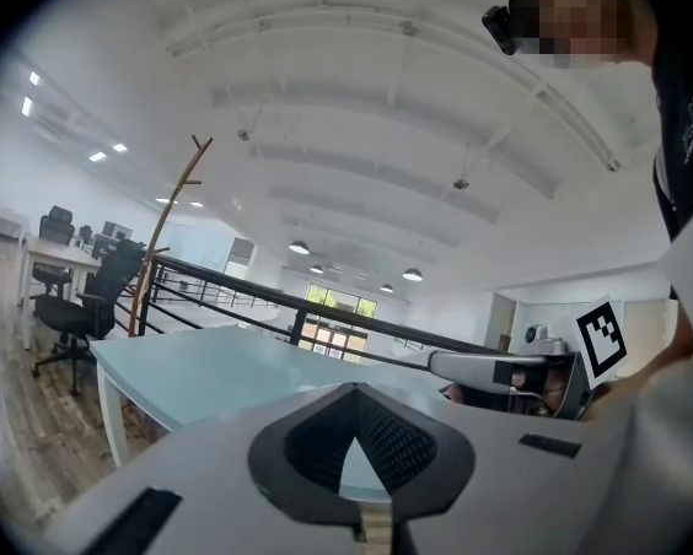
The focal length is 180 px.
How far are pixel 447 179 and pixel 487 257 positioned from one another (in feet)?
7.072

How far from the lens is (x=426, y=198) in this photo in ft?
11.767

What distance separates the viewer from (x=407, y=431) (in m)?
0.056

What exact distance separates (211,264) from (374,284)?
17.344ft

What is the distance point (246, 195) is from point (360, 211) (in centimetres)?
287.5

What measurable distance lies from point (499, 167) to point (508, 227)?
1.700 m

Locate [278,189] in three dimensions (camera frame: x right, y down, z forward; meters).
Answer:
(-1.819, -2.360, 4.612)

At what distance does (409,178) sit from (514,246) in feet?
8.746

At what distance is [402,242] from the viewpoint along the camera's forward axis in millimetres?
5177

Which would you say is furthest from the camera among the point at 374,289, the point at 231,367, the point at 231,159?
the point at 374,289

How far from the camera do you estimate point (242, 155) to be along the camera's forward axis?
3.337 metres

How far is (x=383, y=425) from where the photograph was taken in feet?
0.226

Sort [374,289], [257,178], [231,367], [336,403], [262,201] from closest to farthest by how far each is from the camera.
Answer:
[336,403] < [231,367] < [257,178] < [262,201] < [374,289]

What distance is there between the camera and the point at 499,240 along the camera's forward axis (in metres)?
3.497

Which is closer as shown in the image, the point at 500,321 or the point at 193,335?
the point at 193,335

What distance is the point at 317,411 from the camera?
6.8cm

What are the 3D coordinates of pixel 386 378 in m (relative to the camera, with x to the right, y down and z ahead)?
(0.198, 0.506, 0.833)

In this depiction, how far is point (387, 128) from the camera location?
7.883 ft

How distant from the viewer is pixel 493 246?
3.650m

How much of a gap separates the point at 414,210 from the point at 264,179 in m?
3.777

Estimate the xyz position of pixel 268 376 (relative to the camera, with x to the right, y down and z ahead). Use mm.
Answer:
(-265, 329, 549)

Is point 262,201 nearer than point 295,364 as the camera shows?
No
